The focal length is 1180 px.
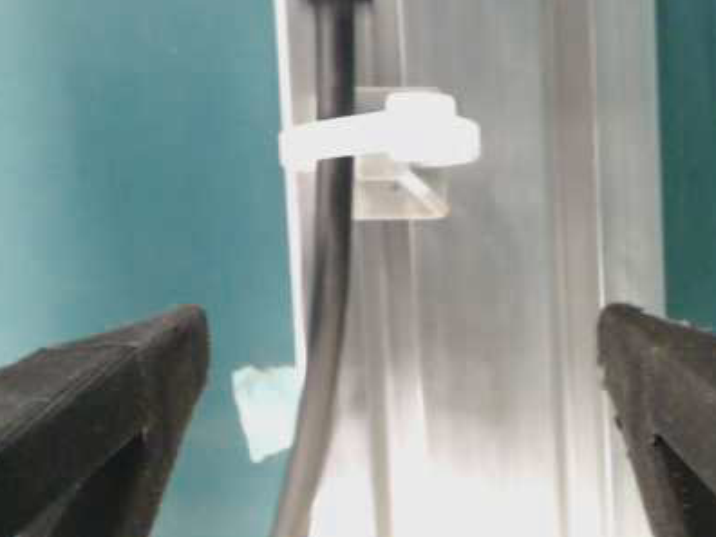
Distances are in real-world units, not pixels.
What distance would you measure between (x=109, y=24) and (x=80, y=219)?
3.4cm

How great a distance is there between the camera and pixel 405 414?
0.623ft

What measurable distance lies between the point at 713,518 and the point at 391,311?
74mm

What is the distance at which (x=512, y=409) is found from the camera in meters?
0.189

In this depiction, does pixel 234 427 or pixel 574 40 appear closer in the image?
pixel 574 40

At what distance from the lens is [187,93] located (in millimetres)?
207

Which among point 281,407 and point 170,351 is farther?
point 281,407

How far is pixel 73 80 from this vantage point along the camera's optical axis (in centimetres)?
20.7

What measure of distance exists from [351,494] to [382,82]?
0.065m

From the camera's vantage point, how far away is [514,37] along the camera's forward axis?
7.25 inches

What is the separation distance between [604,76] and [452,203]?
0.031 m

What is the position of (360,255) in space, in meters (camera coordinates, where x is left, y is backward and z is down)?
(-0.001, -0.188, -0.002)

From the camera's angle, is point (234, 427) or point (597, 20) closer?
point (597, 20)

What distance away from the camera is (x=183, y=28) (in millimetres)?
207

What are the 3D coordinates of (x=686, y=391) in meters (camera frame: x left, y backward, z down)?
(-0.032, -0.116, 0.012)

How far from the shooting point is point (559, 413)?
7.46 inches

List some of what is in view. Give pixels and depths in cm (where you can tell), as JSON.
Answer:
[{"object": "rail", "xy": [494, 382], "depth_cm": 18.9}, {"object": "ring", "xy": [386, 140]}, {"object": "cable", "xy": [320, 293]}]

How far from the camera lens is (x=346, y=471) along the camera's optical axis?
191 mm
